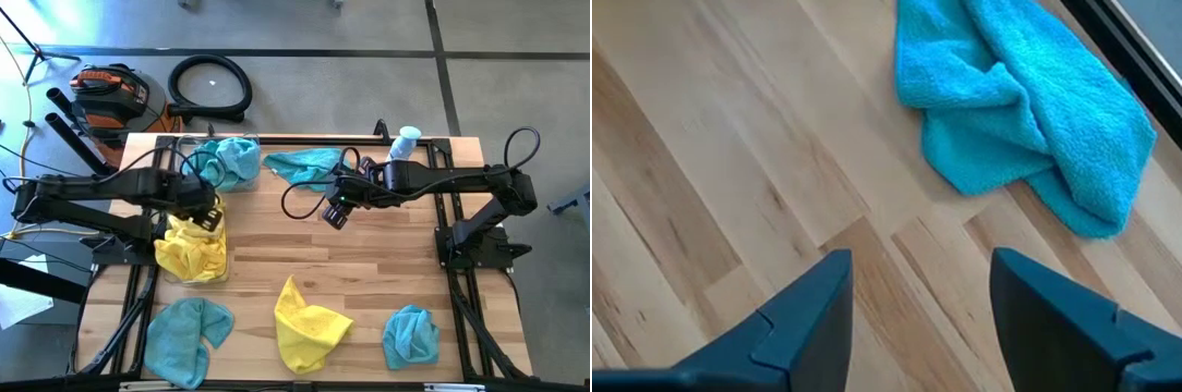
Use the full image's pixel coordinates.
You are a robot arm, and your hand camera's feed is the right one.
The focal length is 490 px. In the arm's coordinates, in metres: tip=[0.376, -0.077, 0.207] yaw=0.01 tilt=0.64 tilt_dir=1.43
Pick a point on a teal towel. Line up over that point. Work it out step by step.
Teal towel: pixel (1016, 81)
Where the gripper would land: (861, 303)
Gap right in the picture ≈ 0.098 m
Gap up in the picture ≈ 0.143 m
Picture right, in the arm's axes = (cos(yaw), sin(yaw)) = (cos(0.01), sin(0.01)) = (1.000, 0.010)
Picture up, in the arm's axes = (-sin(yaw), cos(yaw)) = (-0.010, 1.000)
Move = gap right × picture right + gap up × picture up = 0.098 × (1.000, 0.010) + 0.143 × (-0.010, 1.000) = (0.097, 0.144) m
Goal = tip + move = (0.376, -0.077) + (0.097, 0.144) = (0.473, 0.067) m
Distance to move = √(0.097² + 0.144²) = 0.174 m
Lined up to begin with (within 0.02 m)? 0.174 ≥ 0.02, so no
